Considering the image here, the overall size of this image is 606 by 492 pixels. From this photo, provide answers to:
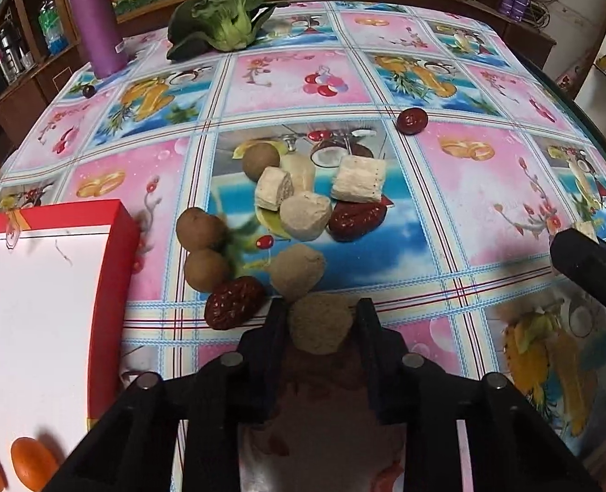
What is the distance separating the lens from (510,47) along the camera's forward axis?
32.5 cm

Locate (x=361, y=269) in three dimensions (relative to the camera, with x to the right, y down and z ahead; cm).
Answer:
(3.0, 1.2, 13.9)

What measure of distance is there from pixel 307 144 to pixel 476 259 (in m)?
0.13

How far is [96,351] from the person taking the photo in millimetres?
95

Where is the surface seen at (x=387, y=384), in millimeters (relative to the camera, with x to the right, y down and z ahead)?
(23, 40, 71)

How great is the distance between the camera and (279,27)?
315 millimetres

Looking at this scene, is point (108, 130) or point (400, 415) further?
point (108, 130)

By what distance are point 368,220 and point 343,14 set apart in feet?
1.30

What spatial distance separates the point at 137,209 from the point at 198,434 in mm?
156

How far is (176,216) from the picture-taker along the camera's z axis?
0.16 meters

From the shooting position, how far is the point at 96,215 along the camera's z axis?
137 millimetres

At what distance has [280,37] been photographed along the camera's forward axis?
11.65 inches

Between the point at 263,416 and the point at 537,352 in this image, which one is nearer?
the point at 263,416

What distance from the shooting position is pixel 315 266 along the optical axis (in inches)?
4.97

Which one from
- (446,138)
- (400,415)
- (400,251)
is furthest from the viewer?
(446,138)

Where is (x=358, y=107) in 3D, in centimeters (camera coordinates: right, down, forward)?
(4.3, -11.1, 20.5)

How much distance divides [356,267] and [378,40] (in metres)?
0.33

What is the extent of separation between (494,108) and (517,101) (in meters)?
0.07

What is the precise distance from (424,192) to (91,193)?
0.795ft

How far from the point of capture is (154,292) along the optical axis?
0.14m

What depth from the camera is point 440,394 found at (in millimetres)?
61

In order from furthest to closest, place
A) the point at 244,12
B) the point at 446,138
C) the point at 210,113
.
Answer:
the point at 244,12
the point at 210,113
the point at 446,138

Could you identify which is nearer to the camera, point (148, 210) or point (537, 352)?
point (537, 352)
